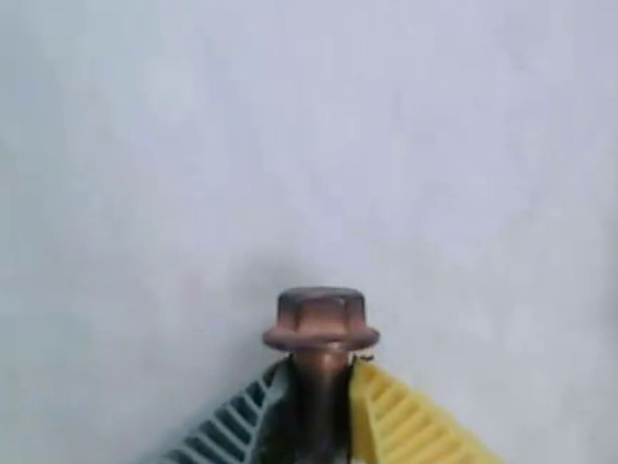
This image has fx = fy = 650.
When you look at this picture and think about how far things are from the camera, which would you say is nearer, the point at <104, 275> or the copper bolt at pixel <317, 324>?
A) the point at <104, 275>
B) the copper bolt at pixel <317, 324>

B)

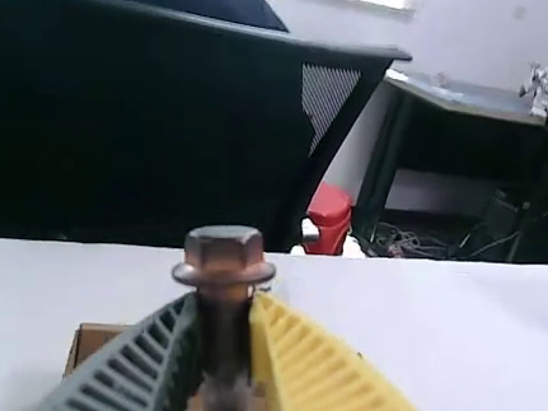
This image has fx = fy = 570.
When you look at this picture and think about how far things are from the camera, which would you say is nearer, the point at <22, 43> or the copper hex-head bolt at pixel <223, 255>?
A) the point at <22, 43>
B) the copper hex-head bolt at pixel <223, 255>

B)

